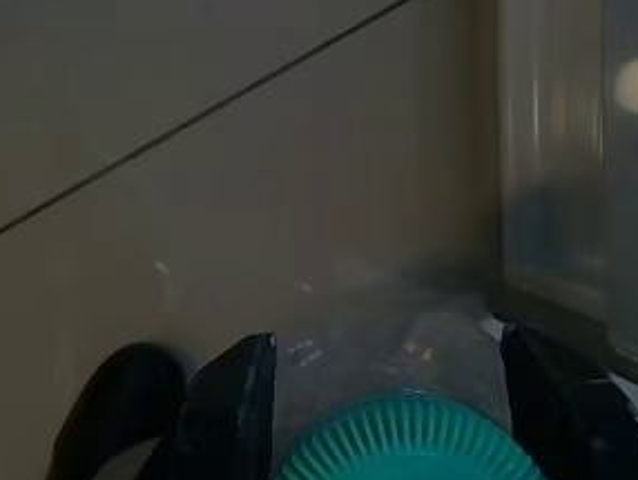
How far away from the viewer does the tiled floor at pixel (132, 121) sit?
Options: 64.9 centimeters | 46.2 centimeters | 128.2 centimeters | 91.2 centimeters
64.9 centimeters
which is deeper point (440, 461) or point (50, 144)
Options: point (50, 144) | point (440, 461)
point (50, 144)
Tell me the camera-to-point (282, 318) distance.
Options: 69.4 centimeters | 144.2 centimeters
69.4 centimeters
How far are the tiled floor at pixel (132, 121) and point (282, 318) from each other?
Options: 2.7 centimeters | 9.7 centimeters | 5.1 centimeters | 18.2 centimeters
18.2 centimeters
